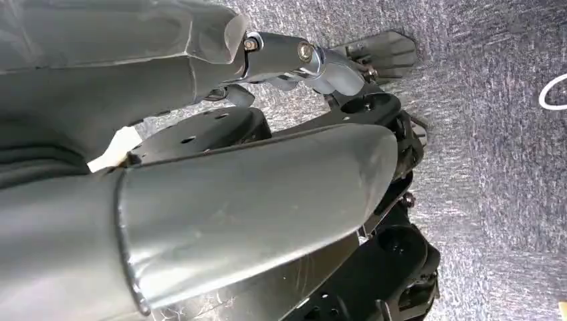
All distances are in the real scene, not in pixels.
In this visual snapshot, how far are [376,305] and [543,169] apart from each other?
20.52 inches

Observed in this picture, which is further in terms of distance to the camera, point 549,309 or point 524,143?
point 549,309

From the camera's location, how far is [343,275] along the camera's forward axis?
1.030ft

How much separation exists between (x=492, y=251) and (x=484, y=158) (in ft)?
0.868

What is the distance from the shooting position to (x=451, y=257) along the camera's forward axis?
0.770 meters

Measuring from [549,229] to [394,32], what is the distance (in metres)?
0.534

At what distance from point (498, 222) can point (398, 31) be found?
487 millimetres

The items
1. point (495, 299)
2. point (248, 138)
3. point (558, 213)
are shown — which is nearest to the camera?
point (248, 138)

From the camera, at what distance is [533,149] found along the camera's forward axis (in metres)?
0.552

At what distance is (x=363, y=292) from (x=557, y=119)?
50.8 cm

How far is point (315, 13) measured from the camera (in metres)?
0.612

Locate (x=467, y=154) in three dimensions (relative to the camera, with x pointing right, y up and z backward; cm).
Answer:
(39.3, 1.5, -61.5)

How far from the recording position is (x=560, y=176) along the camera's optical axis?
55.5cm

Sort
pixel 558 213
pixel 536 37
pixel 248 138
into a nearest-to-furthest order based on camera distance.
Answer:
pixel 248 138 → pixel 536 37 → pixel 558 213

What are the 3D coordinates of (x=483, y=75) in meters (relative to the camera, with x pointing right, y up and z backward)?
(0.370, 0.160, -0.531)

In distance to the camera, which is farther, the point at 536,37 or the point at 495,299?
the point at 495,299

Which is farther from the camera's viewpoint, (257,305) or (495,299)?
(495,299)

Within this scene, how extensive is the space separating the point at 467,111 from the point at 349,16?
0.302 m

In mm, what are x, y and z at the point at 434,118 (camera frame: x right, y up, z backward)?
(319, 93, -608)

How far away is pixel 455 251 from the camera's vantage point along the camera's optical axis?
0.755m

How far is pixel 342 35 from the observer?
23.99 inches

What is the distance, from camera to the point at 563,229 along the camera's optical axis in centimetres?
60.2

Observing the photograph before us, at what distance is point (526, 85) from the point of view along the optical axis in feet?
1.669
